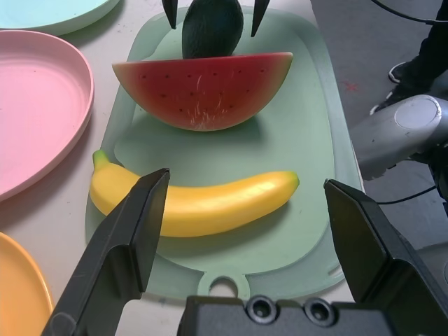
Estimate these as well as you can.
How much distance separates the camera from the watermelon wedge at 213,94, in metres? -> 0.197 metres
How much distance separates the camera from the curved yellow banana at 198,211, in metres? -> 0.171 metres
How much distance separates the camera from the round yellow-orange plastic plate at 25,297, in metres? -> 0.165 metres
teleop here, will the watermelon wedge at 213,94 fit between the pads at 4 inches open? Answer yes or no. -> yes
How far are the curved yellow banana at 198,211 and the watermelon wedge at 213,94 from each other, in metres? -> 0.085 metres
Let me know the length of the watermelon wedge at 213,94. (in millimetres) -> 106 millimetres
